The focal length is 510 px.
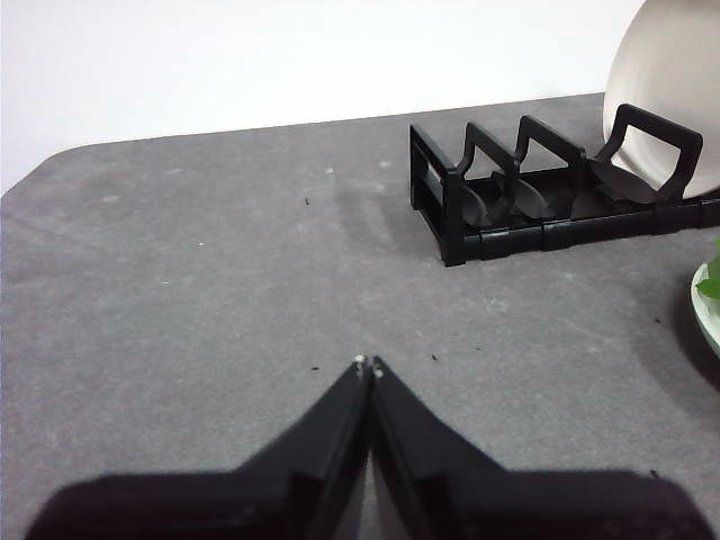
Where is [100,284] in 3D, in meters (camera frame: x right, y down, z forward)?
(-0.207, 0.010, 0.397)

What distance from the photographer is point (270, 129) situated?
0.721m

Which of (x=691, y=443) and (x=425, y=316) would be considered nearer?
(x=691, y=443)

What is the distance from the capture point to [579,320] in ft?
1.080

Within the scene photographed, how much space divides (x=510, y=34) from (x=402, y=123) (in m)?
0.201

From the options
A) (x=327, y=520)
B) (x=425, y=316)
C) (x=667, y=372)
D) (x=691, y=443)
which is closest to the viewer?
(x=327, y=520)

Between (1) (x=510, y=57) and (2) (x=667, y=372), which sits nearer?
(2) (x=667, y=372)

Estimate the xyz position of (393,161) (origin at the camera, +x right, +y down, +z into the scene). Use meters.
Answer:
(0.029, -0.126, 0.590)

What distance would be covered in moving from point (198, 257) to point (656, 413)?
0.342 m

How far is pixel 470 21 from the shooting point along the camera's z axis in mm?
710

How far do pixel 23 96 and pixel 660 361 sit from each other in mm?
776

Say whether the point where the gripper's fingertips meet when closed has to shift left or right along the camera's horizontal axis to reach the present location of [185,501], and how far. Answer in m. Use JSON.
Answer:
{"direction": "left", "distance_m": 0.019}

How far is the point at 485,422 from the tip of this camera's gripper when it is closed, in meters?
0.154

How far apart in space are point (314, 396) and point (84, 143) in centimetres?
61.1

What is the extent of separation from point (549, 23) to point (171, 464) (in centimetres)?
74.1

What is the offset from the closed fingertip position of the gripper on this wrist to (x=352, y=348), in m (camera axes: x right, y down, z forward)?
(-0.010, 0.022, 0.186)

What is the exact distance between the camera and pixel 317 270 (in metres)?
0.398

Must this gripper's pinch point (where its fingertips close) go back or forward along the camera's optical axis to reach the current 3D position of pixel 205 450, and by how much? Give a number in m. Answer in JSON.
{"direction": "forward", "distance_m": 0.127}

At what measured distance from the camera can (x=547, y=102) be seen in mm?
754

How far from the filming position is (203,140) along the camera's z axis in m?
0.697

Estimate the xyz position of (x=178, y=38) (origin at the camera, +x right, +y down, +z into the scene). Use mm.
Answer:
(-245, -300, 663)

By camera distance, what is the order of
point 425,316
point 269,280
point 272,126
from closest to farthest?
1. point 425,316
2. point 269,280
3. point 272,126

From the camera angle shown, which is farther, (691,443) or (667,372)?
(667,372)

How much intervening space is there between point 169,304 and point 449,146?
0.391m

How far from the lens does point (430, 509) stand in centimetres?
6.4

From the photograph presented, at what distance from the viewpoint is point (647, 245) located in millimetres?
399

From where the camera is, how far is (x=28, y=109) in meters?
0.678
